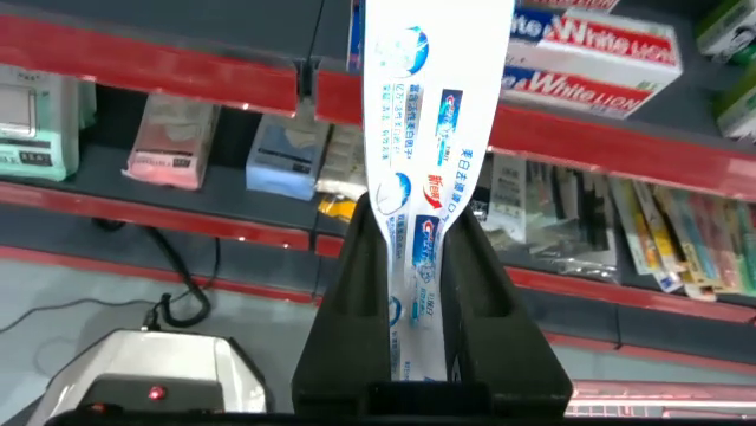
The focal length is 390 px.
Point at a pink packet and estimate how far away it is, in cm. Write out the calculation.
Location: (177, 128)
Edge pixels: (138, 133), (208, 150)
Span in the image = sqrt((208 - 138)**2 + (150 - 133)**2) = 72 px
True span ~ 11.9 cm
Distance from the camera = focal length * true span / span in the image = 390 * 11.9 / 72 = 64.5 cm
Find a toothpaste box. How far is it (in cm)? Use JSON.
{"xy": [592, 60], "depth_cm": 25.8}
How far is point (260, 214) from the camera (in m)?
0.668
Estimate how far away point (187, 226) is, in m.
0.679
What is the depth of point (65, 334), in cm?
96.6
